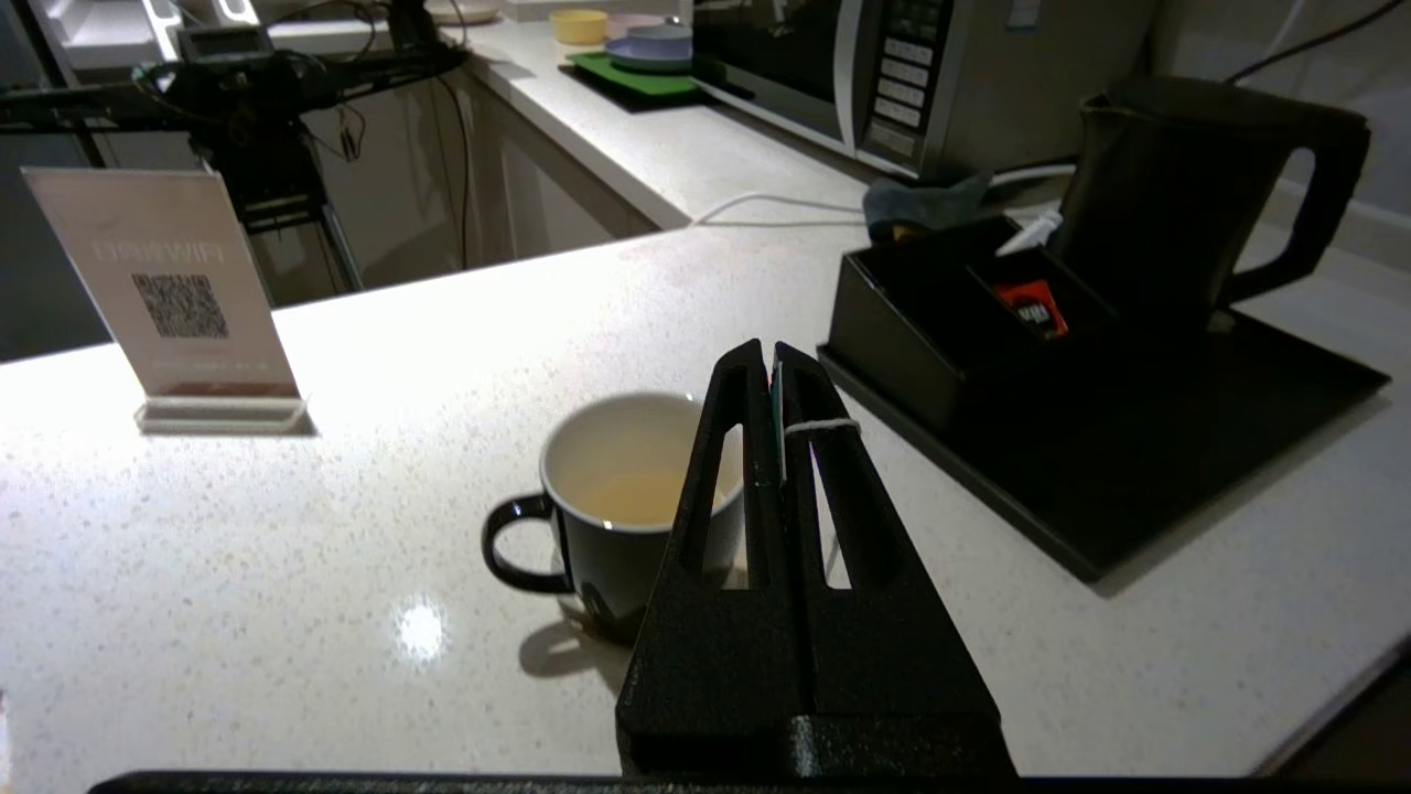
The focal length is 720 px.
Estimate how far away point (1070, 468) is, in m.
0.45
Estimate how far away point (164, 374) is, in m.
0.45
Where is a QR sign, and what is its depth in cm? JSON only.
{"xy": [179, 296], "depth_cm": 42.2}
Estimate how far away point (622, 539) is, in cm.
27.5
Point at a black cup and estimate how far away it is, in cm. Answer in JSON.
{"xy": [614, 459], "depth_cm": 33.9}
